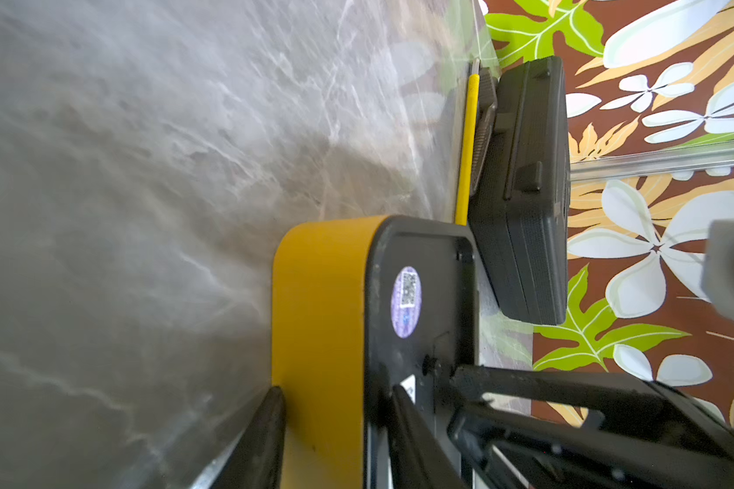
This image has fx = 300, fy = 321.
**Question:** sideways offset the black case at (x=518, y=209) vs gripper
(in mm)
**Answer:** 151 millimeters right.

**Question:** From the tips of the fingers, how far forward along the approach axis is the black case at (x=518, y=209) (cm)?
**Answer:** ~16.3 centimeters.

